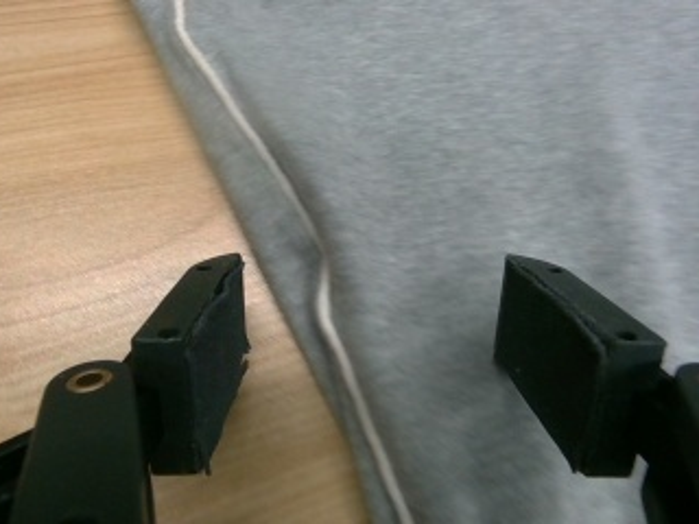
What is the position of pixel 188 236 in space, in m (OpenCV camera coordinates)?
(-0.040, -0.006, 0.115)

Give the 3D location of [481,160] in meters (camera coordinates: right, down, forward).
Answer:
(0.037, -0.029, 0.137)

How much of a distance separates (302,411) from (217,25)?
11.5 centimetres

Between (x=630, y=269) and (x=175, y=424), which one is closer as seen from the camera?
(x=175, y=424)

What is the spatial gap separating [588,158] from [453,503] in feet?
0.341

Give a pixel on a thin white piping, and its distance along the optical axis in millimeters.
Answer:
(328, 317), 113 millimeters

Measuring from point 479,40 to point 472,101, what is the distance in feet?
0.084

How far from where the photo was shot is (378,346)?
113 mm

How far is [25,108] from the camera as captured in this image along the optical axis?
0.397 feet

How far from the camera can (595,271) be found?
5.05 inches

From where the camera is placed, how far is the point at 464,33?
0.507 feet

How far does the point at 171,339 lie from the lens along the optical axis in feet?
0.212

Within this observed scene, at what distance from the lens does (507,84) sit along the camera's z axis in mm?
149

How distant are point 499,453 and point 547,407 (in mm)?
19

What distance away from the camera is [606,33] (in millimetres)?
164

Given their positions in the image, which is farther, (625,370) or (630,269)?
(630,269)

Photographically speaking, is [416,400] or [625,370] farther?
[416,400]

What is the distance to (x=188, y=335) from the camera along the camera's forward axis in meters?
0.066
